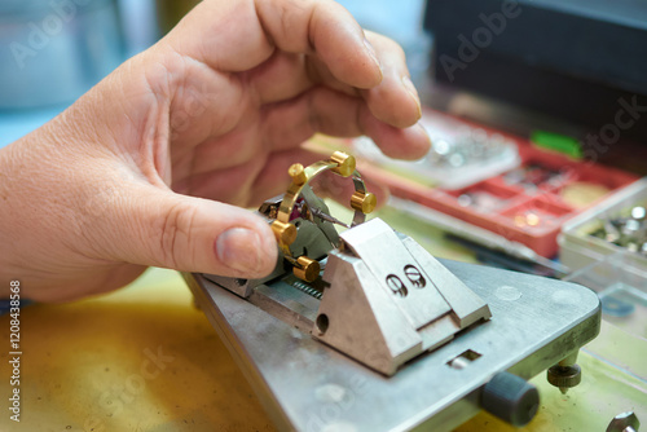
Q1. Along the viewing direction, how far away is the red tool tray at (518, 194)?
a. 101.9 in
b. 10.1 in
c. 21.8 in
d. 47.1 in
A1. c

